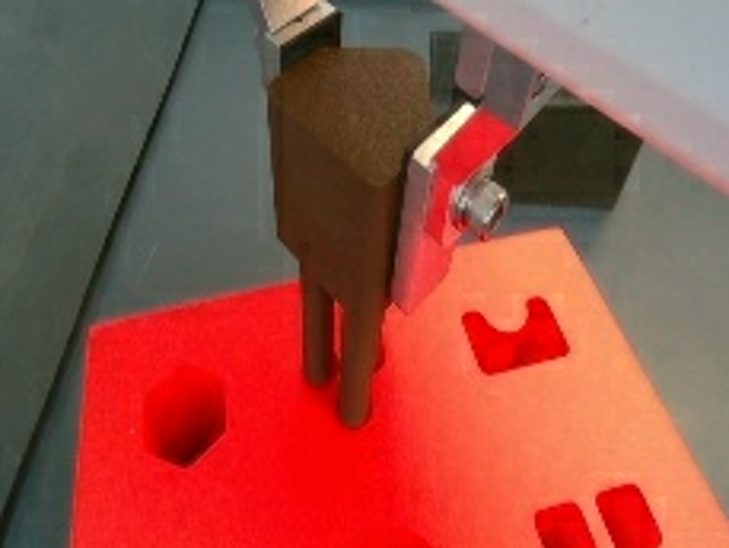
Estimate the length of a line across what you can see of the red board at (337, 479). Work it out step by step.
Physical span: about 23.3 cm
Edge pixels: (77, 479), (701, 479)
Span in pixels = 701 - 77 = 624 px
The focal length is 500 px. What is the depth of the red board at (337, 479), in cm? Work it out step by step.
Depth = focal length * physical span / span in pixels = 500 * 23.3 / 624 = 18.7 cm
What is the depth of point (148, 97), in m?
0.368
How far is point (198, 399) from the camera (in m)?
0.220
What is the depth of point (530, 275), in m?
0.234
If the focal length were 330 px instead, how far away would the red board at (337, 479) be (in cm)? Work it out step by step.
Depth = focal length * physical span / span in pixels = 330 * 23.3 / 624 = 12.3 cm
